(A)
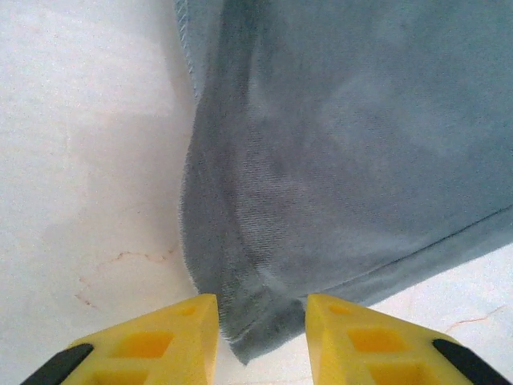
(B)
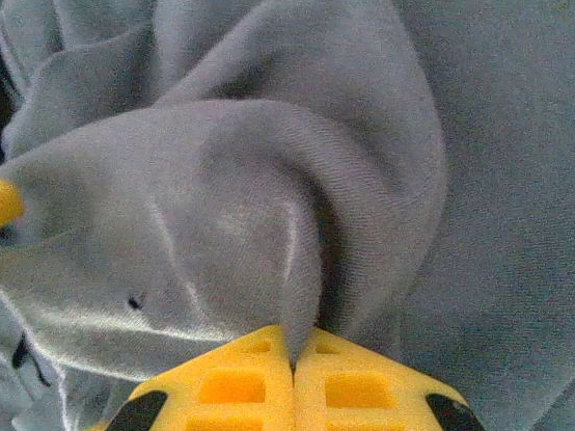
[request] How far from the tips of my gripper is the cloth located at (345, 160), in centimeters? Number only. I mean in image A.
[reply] 6.6
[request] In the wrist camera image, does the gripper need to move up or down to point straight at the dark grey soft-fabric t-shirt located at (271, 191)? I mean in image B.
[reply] up
